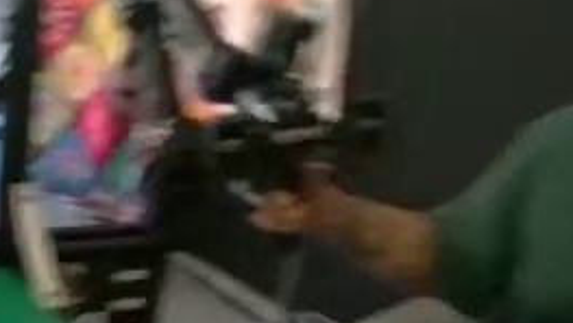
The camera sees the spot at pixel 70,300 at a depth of 871 millimetres.
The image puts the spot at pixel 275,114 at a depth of 584 millimetres.
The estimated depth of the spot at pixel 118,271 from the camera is 907 millimetres.
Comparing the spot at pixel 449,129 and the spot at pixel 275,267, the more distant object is the spot at pixel 275,267.
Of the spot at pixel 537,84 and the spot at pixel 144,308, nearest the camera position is the spot at pixel 144,308.
